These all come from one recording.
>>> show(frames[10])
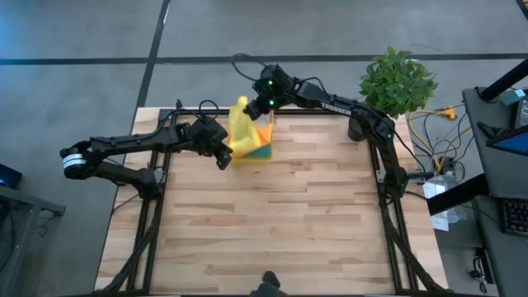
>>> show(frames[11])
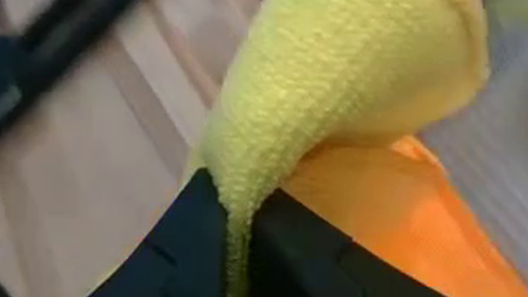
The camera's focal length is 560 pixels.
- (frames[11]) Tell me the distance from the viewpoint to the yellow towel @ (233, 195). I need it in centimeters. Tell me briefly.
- Somewhere near 9.1 cm.
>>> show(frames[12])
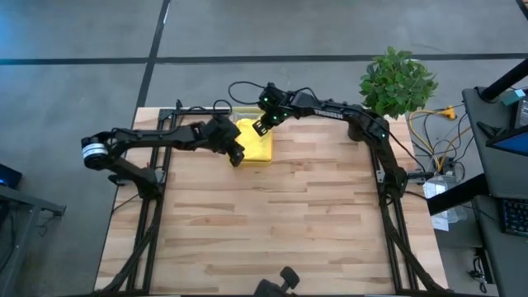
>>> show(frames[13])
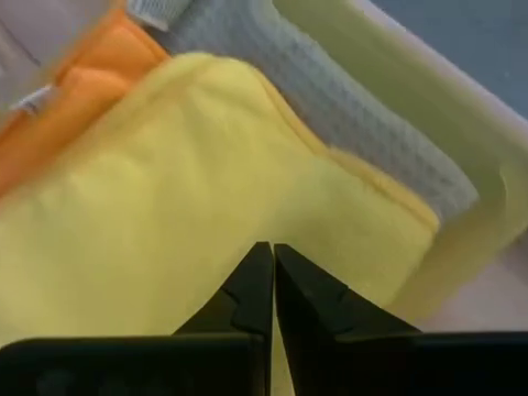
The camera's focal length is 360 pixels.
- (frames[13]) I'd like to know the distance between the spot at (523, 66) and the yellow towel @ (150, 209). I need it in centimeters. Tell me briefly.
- approx 20.7 cm
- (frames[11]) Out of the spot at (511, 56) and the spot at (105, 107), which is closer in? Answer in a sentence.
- It's the spot at (511, 56).
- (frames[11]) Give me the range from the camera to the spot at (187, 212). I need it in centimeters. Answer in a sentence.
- I'd estimate 8.5 cm.
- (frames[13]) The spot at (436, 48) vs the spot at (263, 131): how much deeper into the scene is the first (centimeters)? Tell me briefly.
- 2.9 cm behind.
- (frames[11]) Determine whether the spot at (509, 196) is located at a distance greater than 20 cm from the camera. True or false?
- true
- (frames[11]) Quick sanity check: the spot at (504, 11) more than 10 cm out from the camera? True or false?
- true
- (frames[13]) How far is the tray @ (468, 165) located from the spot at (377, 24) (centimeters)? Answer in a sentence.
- I get 8.5 cm.
